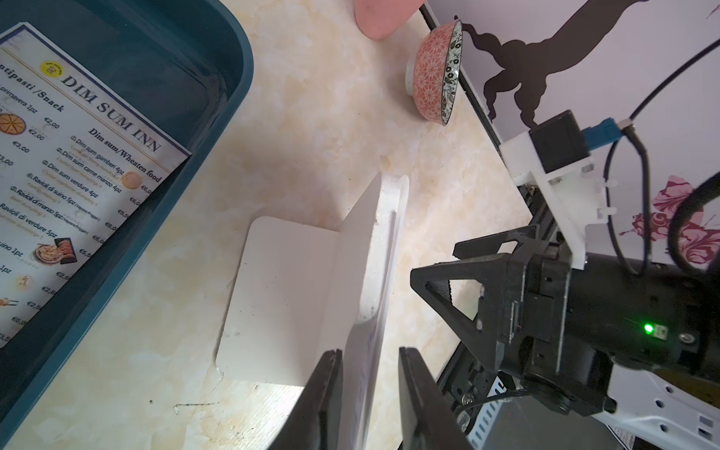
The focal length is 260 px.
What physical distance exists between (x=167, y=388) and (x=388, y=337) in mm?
231

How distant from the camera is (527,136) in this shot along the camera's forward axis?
0.573 feet

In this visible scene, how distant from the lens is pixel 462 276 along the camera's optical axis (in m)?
0.18

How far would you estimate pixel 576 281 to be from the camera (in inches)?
6.38

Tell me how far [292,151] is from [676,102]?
50.3 centimetres

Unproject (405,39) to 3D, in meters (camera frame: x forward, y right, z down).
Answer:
(0.380, 0.067, -0.258)

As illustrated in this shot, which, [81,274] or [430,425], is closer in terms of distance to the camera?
[430,425]

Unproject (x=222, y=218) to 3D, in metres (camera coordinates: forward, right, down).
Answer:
(0.265, -0.136, -0.006)

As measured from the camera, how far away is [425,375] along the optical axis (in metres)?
0.08

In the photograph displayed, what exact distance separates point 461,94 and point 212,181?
1.274ft

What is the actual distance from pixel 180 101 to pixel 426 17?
40.0 centimetres

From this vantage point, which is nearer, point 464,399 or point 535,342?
point 535,342

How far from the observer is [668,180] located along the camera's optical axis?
1.277 ft

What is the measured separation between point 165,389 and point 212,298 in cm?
7.7

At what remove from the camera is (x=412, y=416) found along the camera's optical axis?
0.07m

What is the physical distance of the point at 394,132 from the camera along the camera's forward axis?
363mm

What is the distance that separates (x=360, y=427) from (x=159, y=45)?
0.32m

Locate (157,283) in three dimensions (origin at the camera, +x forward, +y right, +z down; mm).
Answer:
(240, -179, 48)

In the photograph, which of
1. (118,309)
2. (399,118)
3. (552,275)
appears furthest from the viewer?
(399,118)

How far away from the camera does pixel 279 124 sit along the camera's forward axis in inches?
11.56

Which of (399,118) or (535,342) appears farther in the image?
(399,118)

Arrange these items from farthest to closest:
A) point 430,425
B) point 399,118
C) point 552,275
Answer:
point 399,118, point 552,275, point 430,425

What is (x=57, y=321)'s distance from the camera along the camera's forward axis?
20.9 centimetres
